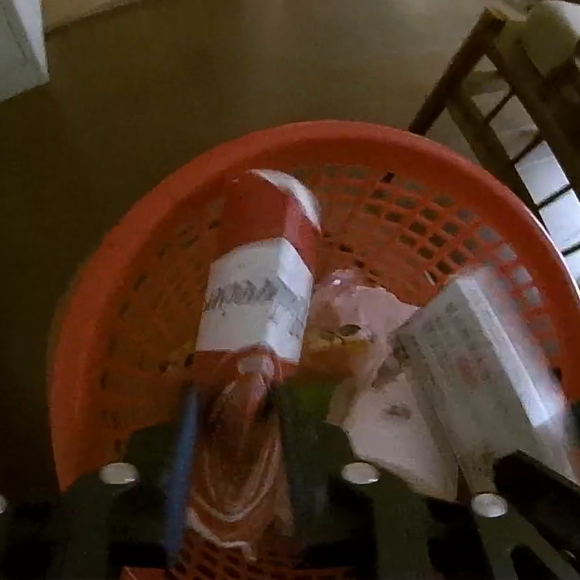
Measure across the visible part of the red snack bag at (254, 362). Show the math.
True size: about 2.9 cm
Edge pixels: (195, 355), (296, 367)
Size in pixels = sqrt((296 - 195)^2 + (367 - 355)^2) = 102 px
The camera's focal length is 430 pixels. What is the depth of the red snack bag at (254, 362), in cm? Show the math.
Depth = focal length * true size / size in pixels = 430 * 2.9 / 102 = 12.2 cm
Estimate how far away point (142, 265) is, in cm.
13.3
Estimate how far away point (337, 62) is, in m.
0.963
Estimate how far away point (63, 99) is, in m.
0.832
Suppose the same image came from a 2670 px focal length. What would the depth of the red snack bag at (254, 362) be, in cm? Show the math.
Depth = focal length * true size / size in pixels = 2670 * 2.9 / 102 = 75.9 cm
